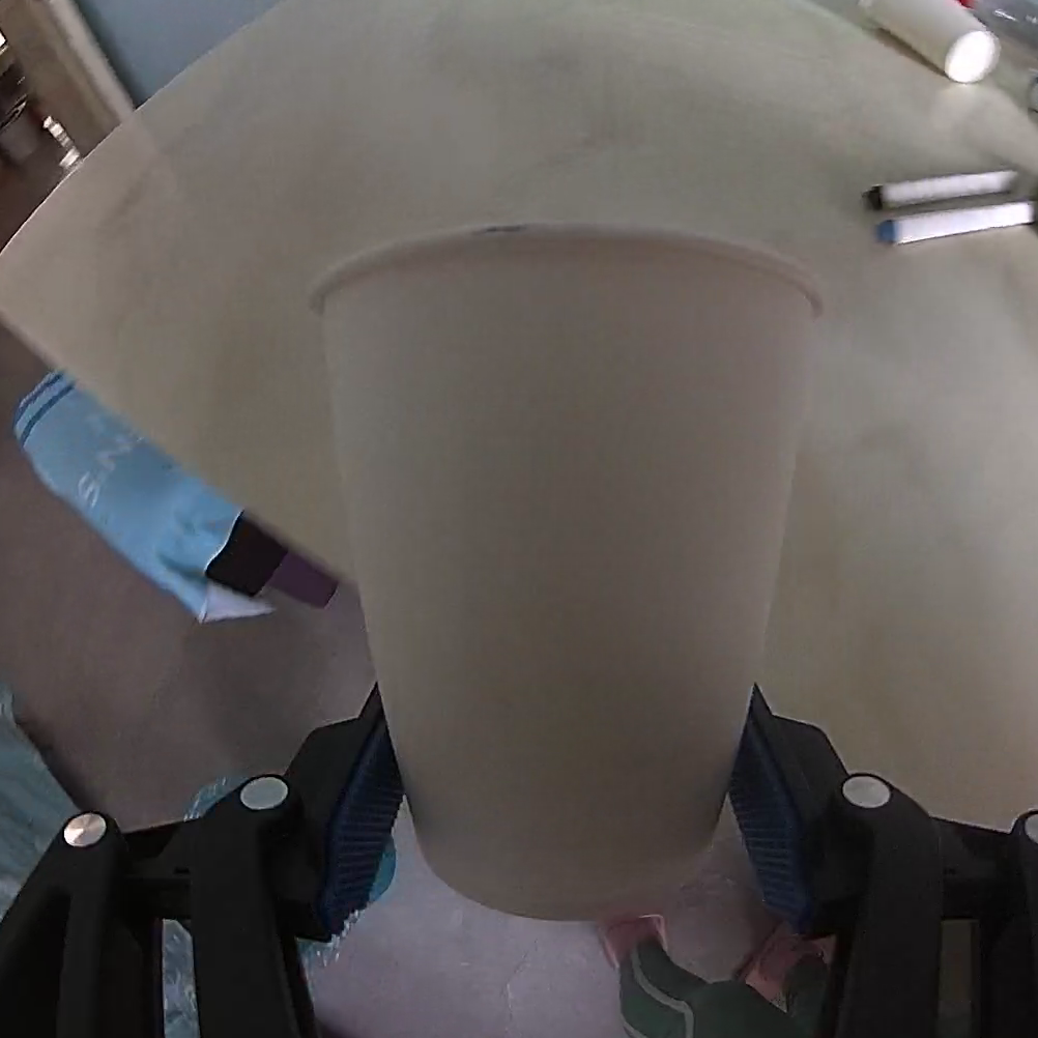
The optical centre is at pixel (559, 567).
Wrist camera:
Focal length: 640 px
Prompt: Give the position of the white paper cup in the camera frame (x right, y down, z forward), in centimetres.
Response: (0.0, 0.2, 7.1)

